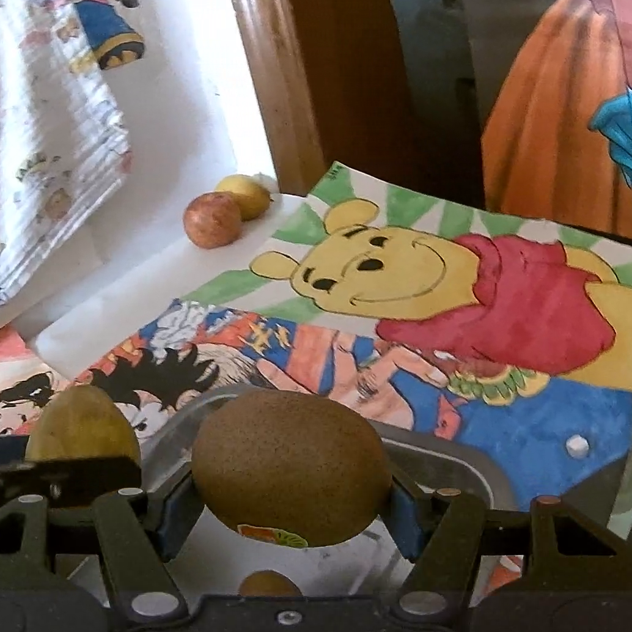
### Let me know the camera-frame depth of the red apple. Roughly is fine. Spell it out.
forty-seven centimetres

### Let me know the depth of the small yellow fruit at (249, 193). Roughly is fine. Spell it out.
fifty-one centimetres

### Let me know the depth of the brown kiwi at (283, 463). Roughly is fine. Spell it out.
eleven centimetres

